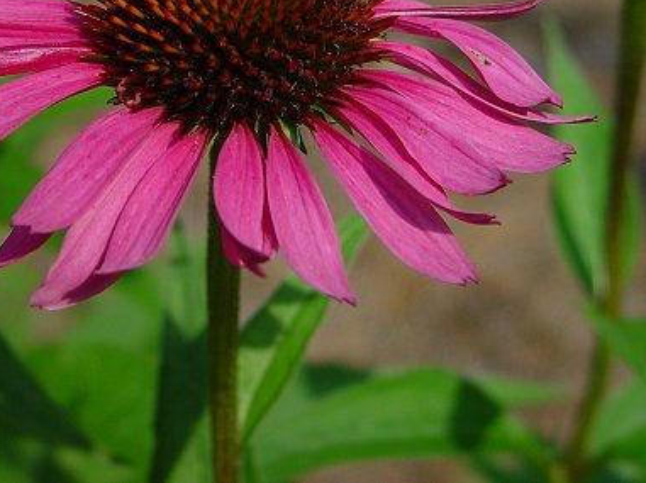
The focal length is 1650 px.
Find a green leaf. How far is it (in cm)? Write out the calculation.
Pixel: (382, 421)
Opposite edges: (260, 427), (517, 421)
Span in pixels = sqrt((517 - 260)^2 + (427 - 421)^2) = 257 px
Actual span ≈ 3.9 cm
Depth = focal length * actual span / span in pixels = 1650 * 3.9 / 257 = 25.0 cm
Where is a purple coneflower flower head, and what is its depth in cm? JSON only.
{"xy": [224, 48], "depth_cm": 19.8}
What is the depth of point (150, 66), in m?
0.195
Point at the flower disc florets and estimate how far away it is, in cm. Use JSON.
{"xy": [234, 4], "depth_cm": 19.9}
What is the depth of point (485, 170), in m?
0.182
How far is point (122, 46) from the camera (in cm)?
20.1
